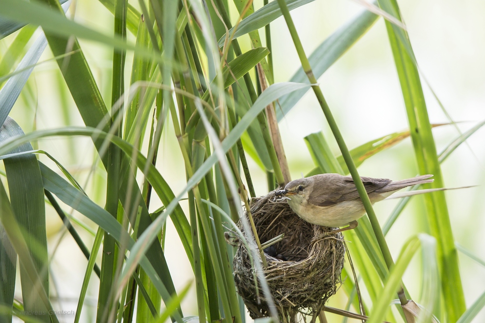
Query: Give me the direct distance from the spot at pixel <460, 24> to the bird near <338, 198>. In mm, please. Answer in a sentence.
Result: It comes to 264 mm.
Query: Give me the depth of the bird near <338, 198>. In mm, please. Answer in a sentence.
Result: That's 399 mm.
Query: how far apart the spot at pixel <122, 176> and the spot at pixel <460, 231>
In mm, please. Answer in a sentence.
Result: The distance is about 398 mm.
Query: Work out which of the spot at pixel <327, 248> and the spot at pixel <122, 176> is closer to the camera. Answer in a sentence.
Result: Pretty sure it's the spot at pixel <122, 176>.
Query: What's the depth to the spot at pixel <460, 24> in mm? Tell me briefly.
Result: 513 mm from the camera.
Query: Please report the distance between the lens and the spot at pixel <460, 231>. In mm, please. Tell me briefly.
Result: 512 mm.
